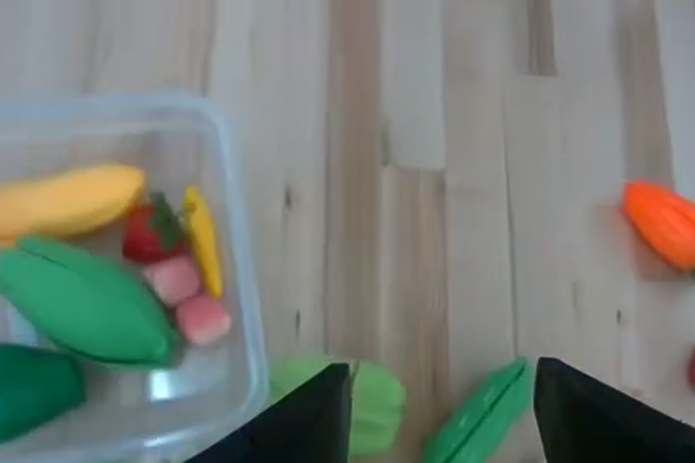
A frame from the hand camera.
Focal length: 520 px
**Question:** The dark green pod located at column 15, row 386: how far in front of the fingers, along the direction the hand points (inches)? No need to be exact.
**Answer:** Approximately 4 in.

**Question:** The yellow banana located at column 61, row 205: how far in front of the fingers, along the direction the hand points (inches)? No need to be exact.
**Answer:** Approximately 7 in.

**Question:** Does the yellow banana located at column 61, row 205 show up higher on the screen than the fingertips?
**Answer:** Yes.

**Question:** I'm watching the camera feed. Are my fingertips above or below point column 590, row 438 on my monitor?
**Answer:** Above.

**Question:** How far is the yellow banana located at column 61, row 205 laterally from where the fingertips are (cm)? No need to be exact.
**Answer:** Left: 18 cm.

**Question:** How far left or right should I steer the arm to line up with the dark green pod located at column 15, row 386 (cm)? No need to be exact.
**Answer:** Left: 19 cm.

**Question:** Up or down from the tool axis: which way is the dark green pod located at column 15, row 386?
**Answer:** Down.

